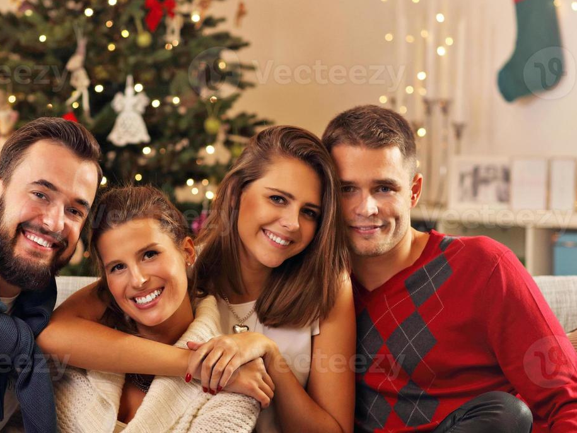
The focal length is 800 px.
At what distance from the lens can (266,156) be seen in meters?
1.70

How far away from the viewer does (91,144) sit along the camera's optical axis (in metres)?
1.54

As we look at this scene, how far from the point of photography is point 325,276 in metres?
1.64

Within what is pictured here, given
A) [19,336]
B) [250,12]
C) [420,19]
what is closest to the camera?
[19,336]

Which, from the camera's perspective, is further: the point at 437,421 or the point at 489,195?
the point at 489,195

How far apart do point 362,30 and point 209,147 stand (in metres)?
1.94

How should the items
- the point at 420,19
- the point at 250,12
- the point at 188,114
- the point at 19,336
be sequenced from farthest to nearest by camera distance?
the point at 250,12
the point at 420,19
the point at 188,114
the point at 19,336

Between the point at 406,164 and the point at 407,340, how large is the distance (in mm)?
376

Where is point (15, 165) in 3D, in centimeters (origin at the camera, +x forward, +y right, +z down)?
(150, -52, -10)

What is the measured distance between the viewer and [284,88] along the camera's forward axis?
5123 millimetres

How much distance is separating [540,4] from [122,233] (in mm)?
2868

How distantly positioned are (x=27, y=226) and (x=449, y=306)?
849 mm

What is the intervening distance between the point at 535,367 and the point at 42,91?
2.18 m

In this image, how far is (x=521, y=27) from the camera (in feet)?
12.7

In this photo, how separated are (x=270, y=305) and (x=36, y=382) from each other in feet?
1.66

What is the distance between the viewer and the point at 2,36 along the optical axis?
3.01 m

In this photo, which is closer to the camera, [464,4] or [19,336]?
[19,336]

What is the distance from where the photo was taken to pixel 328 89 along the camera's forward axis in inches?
193

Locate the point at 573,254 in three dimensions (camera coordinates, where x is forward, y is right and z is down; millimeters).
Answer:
(3340, 1174, 156)

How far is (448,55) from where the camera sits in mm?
4163

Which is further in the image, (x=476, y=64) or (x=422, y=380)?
(x=476, y=64)

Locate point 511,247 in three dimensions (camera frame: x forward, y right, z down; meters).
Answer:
(3.85, 1.06, 0.15)

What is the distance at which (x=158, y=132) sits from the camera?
3.15 metres
